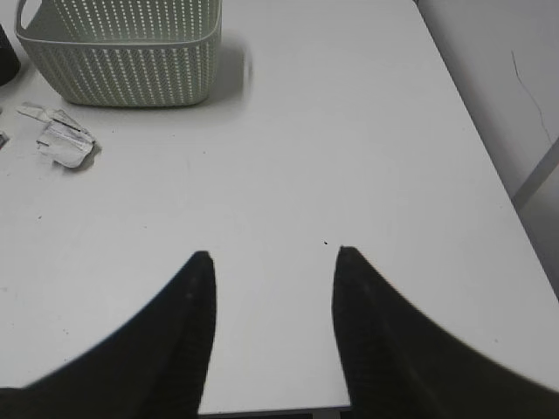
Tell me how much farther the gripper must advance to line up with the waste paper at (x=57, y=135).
Still 0.329 m.
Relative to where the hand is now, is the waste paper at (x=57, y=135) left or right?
Left, judging by the image.
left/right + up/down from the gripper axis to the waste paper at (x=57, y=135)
Move the gripper 0.217 m left and 0.054 m down.
